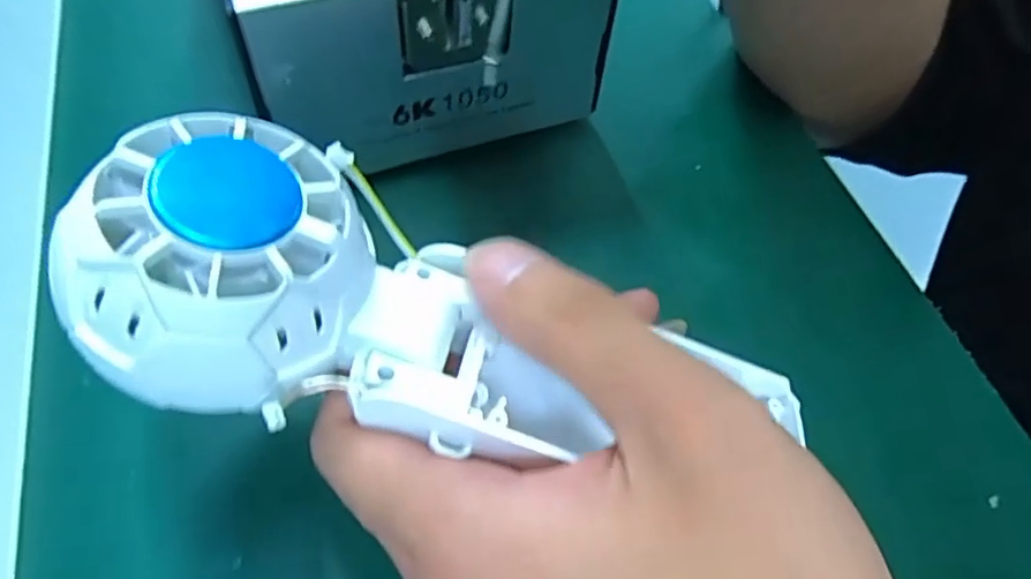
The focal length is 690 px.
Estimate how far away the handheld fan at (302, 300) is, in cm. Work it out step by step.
Opposite edges: (56, 318), (605, 423)
Physical size ~ 13.4 cm
Size in the image = sqrt((605 - 56)**2 + (423 - 318)**2) = 559 px
Distance = focal length * physical size / size in the image = 690 * 13.4 / 559 = 16.5 cm
